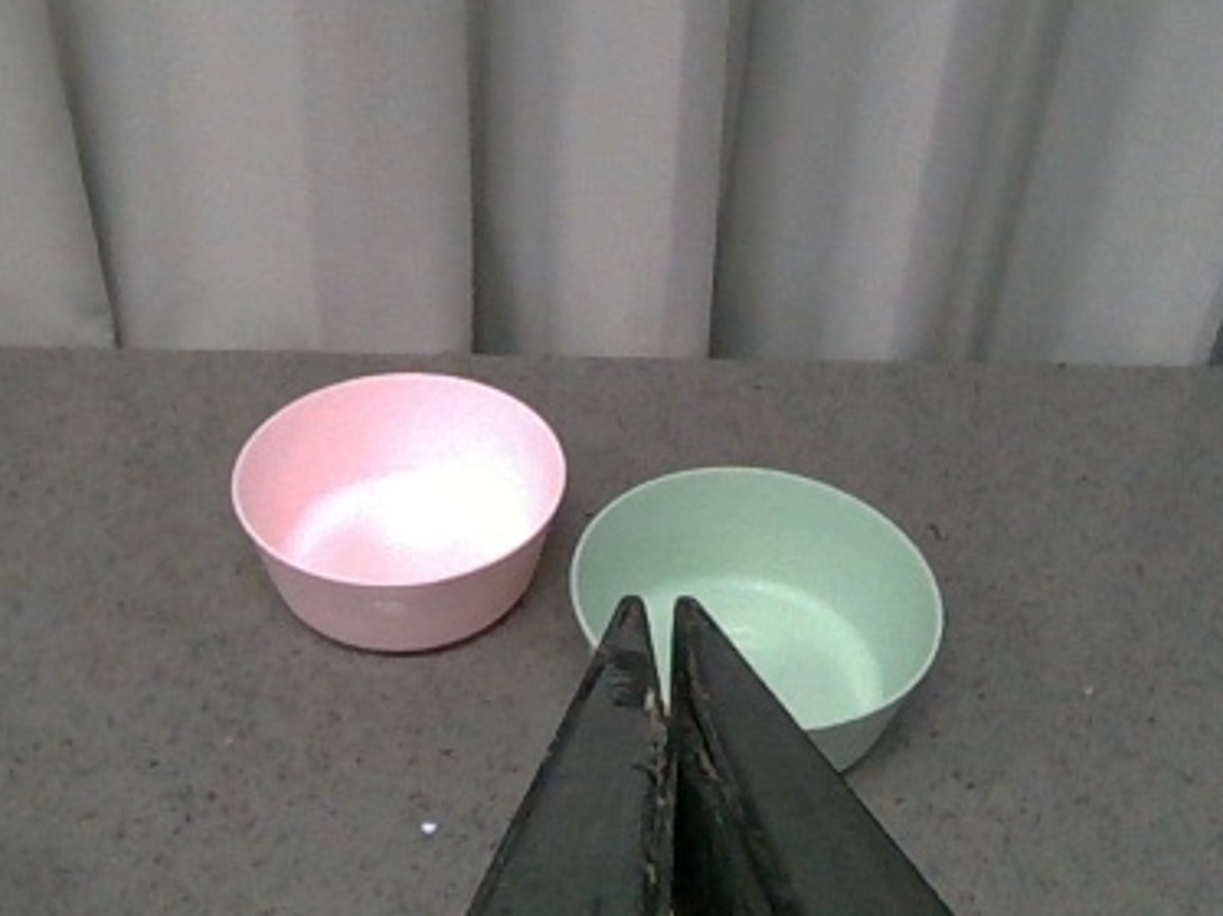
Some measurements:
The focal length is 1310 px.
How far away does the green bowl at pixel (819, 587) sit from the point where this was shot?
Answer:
Estimated at 46.4 cm.
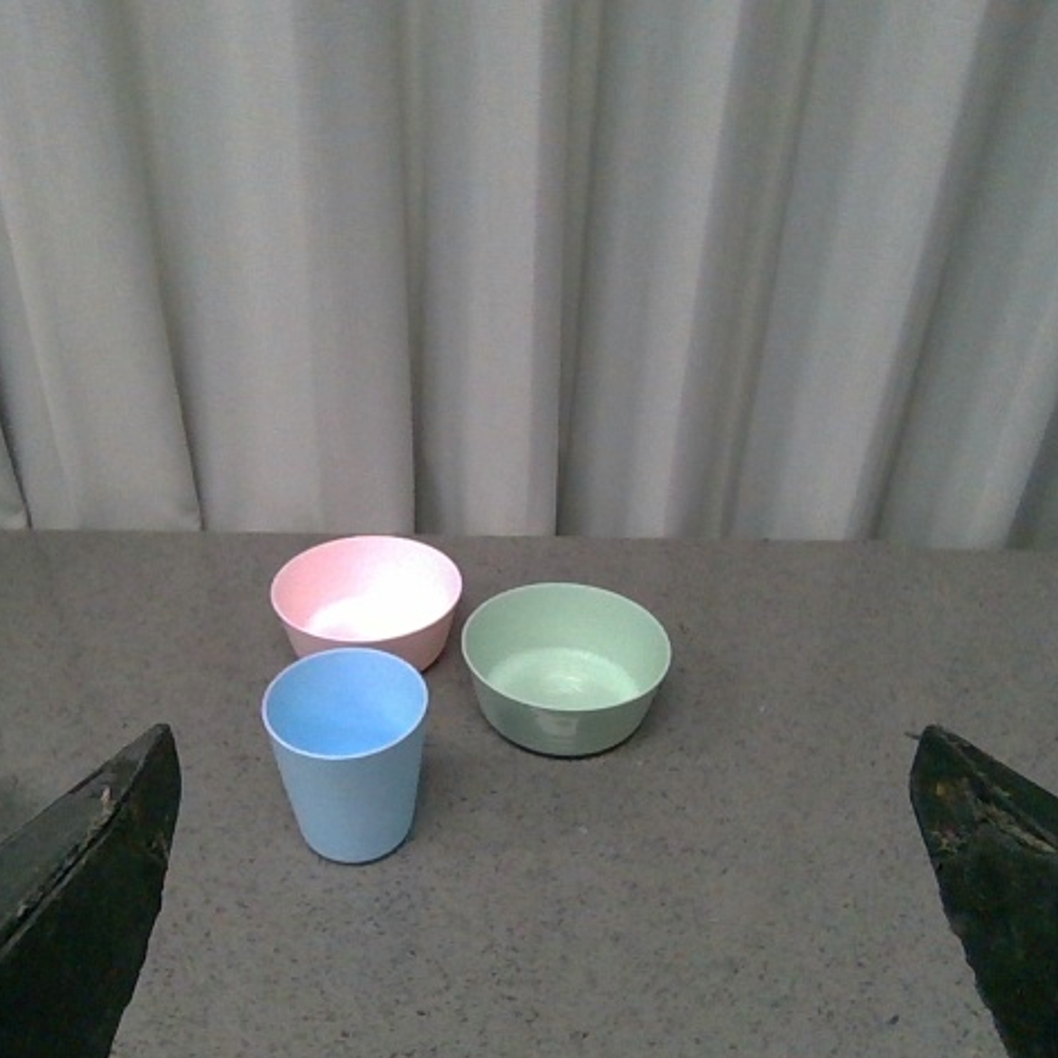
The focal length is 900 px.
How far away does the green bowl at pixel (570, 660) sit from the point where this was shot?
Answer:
Estimated at 56.2 cm.
